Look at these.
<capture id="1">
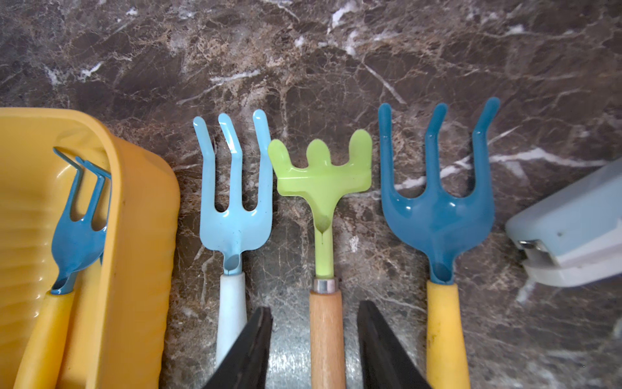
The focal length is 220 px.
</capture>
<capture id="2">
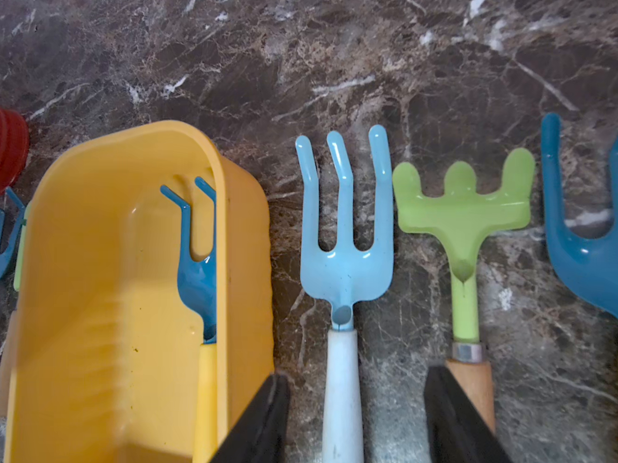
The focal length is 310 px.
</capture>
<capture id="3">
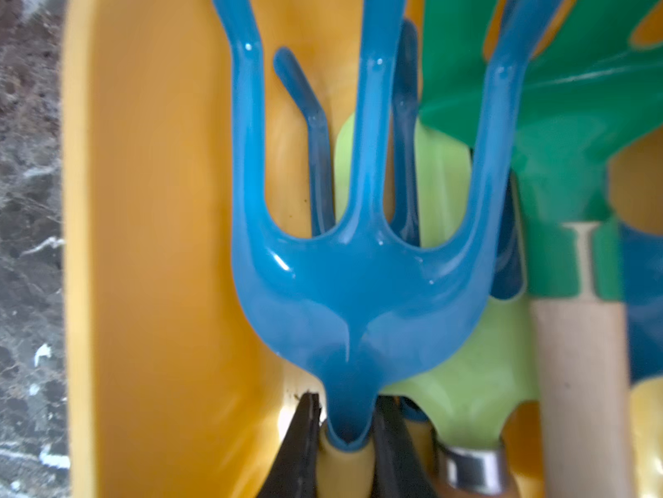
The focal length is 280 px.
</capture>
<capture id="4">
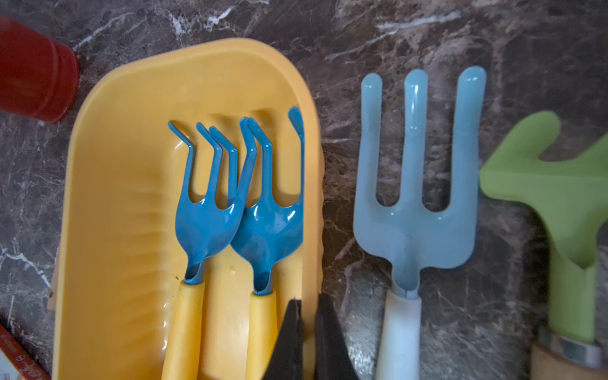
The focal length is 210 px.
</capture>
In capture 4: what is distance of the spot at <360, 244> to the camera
It's roughly 0.131 m from the lens.
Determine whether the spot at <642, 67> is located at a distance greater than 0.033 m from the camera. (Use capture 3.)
Yes
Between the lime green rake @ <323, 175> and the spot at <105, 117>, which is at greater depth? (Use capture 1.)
The spot at <105, 117> is deeper.
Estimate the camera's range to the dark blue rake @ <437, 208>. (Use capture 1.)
The dark blue rake @ <437, 208> sits about 0.153 m away.
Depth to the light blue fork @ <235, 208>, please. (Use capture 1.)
Roughly 0.175 m.
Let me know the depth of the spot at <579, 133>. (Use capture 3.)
Looks like 0.063 m.
